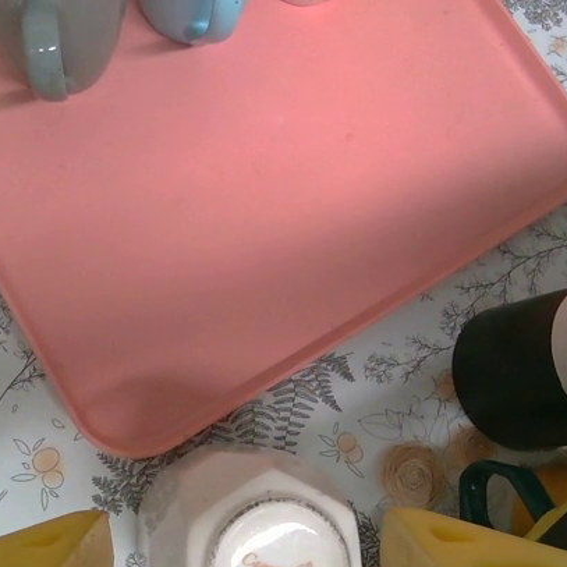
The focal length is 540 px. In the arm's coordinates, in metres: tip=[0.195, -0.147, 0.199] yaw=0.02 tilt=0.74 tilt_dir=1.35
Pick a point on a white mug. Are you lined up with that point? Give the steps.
White mug: pixel (268, 563)
Spot straight below the gripper: (191, 511)
Error right in the picture ≈ 0.023 m
Error up in the picture ≈ -0.016 m
Picture right, in the arm's axes = (cos(yaw), sin(yaw)) = (cos(0.02), sin(0.02)) = (1.000, 0.020)
Picture up, in the arm's axes = (-sin(yaw), cos(yaw)) = (-0.020, 1.000)
Move = error right × picture right + error up × picture up = 0.023 × (1.000, 0.020) + (-0.016) × (-0.020, 1.000) = (0.023, -0.016) m
Goal = tip + move = (0.195, -0.147) + (0.023, -0.016) = (0.218, -0.163) m
Length of the move = √(0.023² + (-0.016)²) = 0.028 m
Lined up (within 0.02 m)? 0.028 ≥ 0.02, so no
